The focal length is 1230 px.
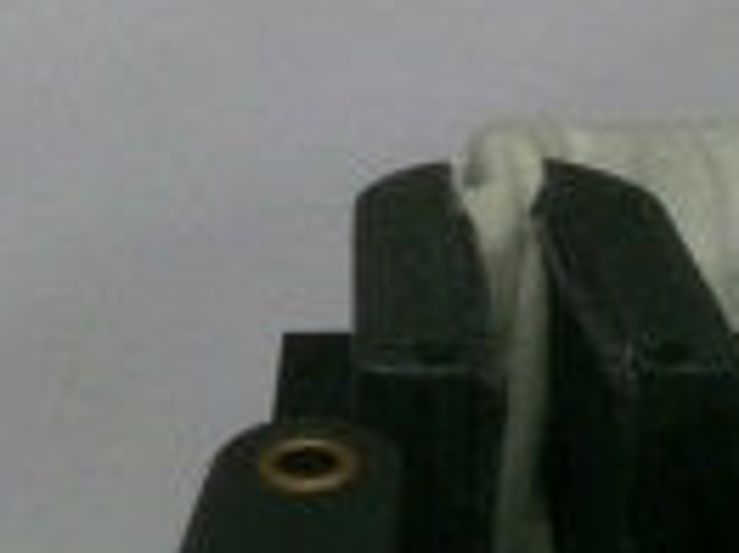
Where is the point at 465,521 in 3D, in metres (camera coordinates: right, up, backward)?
(0.006, -0.016, -0.082)

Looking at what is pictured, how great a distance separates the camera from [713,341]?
0.083m

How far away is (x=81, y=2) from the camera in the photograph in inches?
14.02

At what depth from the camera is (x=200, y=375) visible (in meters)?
0.292

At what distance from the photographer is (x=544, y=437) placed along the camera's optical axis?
9.6 cm

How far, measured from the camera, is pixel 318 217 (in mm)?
322

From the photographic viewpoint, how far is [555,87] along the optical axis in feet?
1.178

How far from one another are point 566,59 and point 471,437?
299 mm

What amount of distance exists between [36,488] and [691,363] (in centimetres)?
21.7

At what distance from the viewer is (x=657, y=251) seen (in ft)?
0.309

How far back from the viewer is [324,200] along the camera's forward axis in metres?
0.326

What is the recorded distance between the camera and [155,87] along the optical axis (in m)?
0.341

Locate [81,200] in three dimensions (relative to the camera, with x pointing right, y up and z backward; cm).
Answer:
(-7.4, 2.0, -31.6)

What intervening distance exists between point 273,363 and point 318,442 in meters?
0.222

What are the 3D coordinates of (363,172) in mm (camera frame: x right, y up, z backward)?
(-2, 29, -333)
